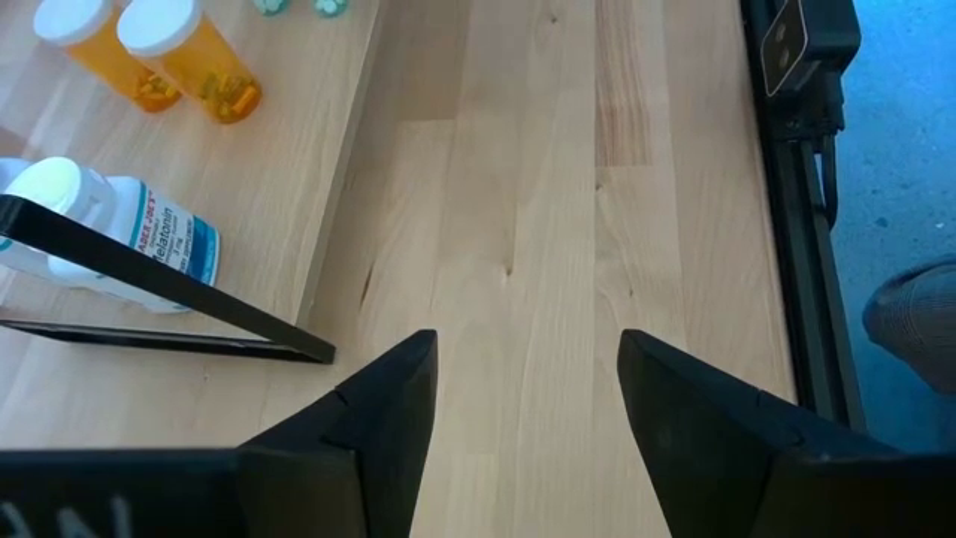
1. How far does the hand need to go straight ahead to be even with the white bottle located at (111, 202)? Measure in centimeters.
Around 10.8 centimeters to go.
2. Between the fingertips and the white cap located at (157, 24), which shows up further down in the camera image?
The fingertips are further down in the camera image.
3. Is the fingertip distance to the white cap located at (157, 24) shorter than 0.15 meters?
No
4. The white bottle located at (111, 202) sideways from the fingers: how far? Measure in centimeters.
Should be 17.1 centimeters to the left.
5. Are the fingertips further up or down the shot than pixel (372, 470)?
The fingertips are further up in the shot.
